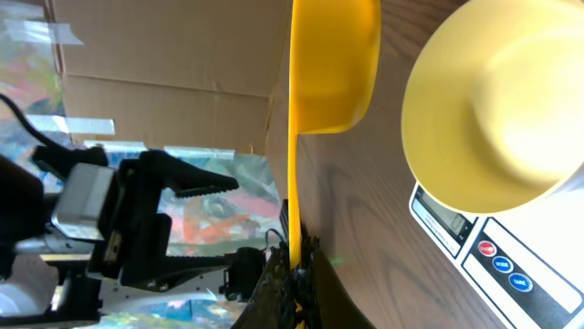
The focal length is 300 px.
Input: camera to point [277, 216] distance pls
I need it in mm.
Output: Roughly 1224 millimeters from the viewpoint.
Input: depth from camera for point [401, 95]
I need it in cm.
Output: It's 34.7 centimeters away.
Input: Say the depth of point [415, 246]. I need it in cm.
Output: The depth is 31.2 centimeters.
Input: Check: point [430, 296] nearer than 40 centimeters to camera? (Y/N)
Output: Y.
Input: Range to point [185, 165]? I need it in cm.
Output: Close to 26.8 centimeters.
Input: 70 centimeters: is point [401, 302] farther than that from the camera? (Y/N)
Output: N.
